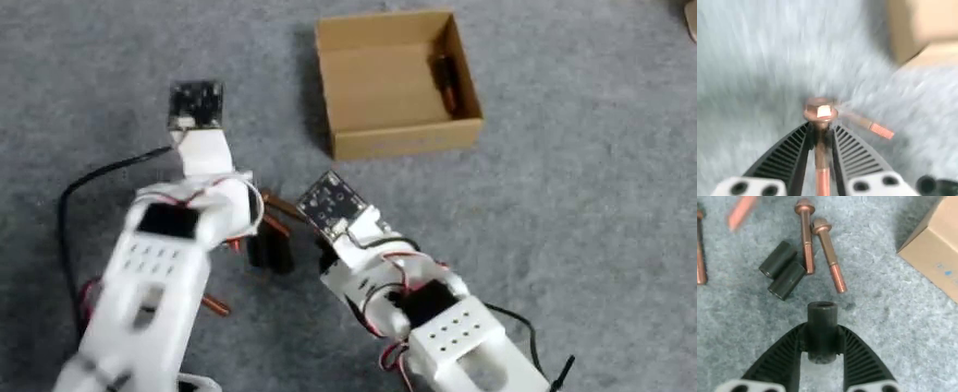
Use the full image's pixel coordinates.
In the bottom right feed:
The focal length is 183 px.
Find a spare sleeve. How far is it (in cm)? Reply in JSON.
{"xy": [777, 259], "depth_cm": 16.2}
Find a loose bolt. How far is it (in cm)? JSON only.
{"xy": [805, 234], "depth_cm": 17.7}
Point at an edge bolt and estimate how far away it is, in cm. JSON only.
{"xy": [700, 249], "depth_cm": 15.9}
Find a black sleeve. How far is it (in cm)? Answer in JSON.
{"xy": [822, 314], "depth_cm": 11.1}
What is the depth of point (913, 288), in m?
0.191
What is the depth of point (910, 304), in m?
0.186
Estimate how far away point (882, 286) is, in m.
0.186
